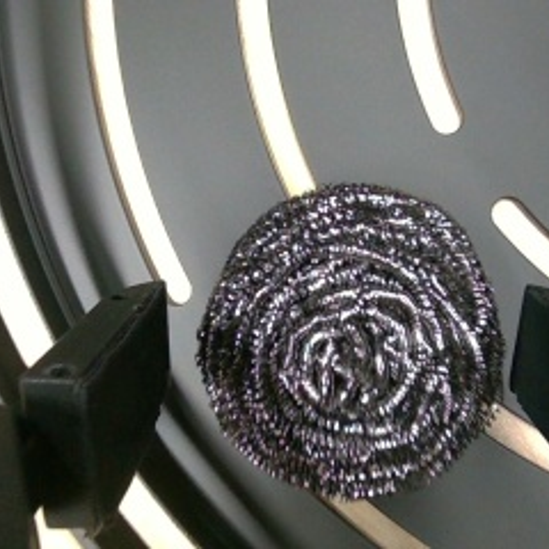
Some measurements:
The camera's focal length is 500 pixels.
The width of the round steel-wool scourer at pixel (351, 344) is 2.3 inches.
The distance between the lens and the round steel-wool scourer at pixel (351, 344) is 3.6 inches.
